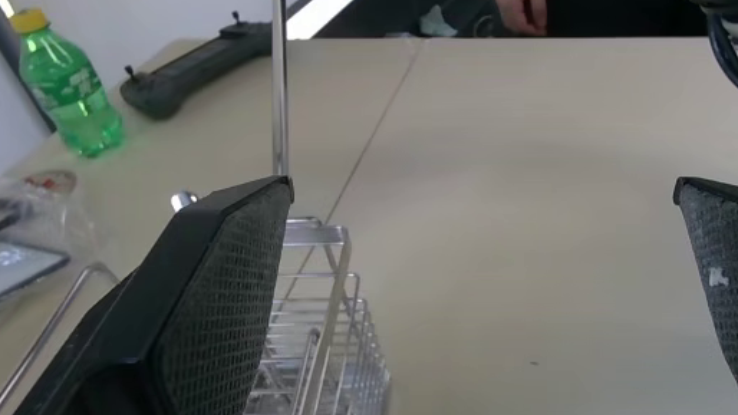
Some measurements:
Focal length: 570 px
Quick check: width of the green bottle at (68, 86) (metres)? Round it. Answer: 0.06m
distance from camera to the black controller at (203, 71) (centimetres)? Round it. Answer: 69cm
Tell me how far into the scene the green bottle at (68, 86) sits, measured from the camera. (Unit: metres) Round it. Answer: 0.57m
